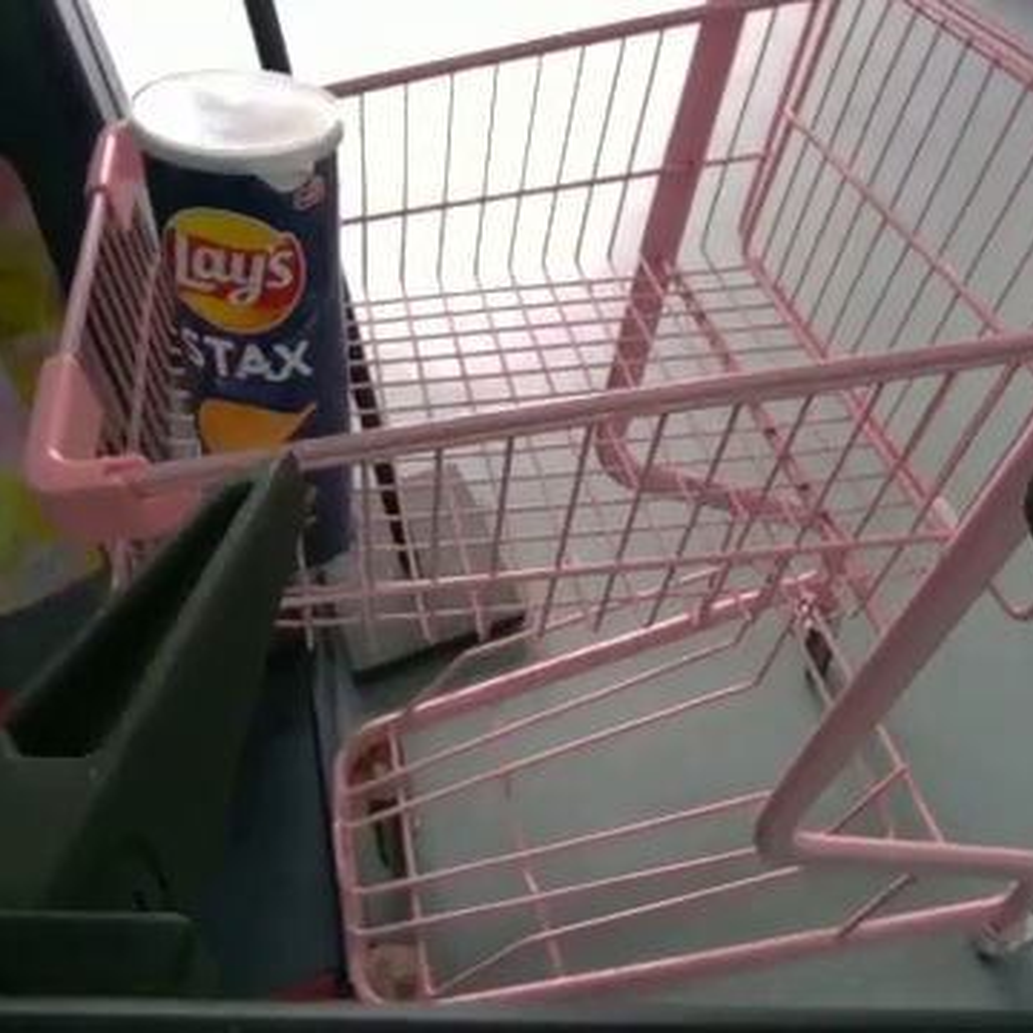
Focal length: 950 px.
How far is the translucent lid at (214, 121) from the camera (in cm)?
28.9
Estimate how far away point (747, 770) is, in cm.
103.0
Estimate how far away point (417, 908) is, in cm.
84.7
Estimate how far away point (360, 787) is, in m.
0.920
